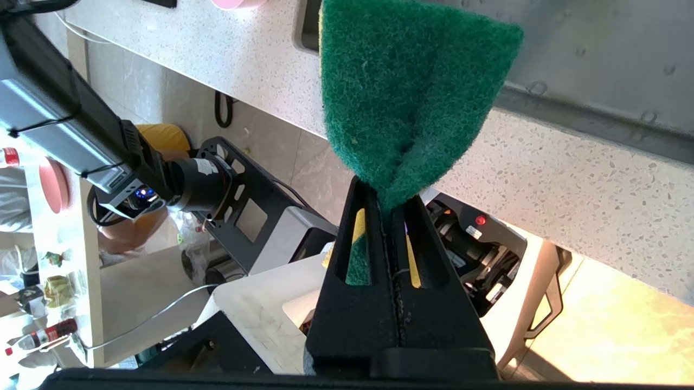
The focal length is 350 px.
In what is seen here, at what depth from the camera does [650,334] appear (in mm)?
1008

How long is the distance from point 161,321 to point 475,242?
4.695 feet

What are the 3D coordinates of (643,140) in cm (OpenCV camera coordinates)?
(28.7, -5.4, 33.9)

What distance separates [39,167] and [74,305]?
56.3 cm

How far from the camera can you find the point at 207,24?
559 mm

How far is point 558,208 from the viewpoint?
1.052 feet

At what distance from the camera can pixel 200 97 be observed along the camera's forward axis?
209.9cm

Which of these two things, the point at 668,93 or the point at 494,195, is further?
the point at 668,93

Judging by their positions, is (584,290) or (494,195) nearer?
(494,195)

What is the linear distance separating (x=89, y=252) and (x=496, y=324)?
1.356 meters

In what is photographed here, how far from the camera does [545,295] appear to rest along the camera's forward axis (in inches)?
37.64

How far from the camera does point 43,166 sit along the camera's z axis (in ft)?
3.885

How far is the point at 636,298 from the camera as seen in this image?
3.337ft

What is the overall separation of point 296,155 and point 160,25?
108.2cm

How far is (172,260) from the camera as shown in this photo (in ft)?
6.563

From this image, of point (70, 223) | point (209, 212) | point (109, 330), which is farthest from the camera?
point (109, 330)

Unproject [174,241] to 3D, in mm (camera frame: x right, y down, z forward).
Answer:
(-1182, 310, 2377)

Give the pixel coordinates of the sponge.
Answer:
(406, 91)
